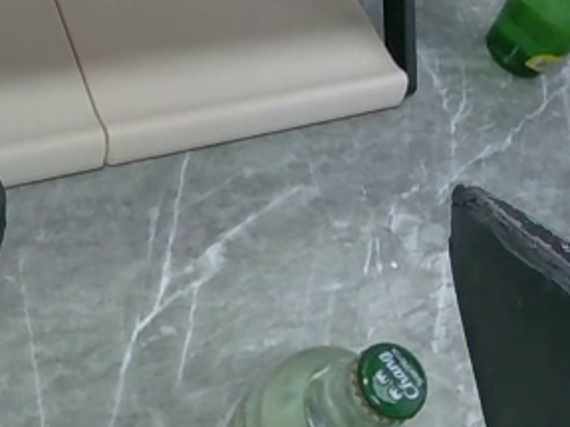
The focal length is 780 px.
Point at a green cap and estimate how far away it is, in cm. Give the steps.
Position in the image: (392, 382)
Edges: (392, 344), (392, 418)
Size in the image = 418 − 344 = 74 px
Real size ≈ 2.5 cm
Distance = focal length × real size / size in the image = 780 × 2.5 / 74 = 26.4 cm
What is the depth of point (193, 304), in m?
0.447
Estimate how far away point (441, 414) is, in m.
0.455
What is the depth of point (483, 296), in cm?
12.8
